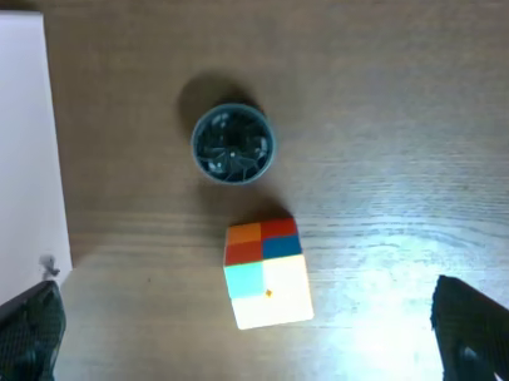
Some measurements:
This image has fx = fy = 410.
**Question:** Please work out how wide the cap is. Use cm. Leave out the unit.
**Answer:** 5.1

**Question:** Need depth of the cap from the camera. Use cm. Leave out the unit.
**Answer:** 25.2

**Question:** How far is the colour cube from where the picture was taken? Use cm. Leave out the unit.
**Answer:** 25.3

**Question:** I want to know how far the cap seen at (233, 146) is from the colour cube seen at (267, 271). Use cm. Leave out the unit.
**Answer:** 8.1

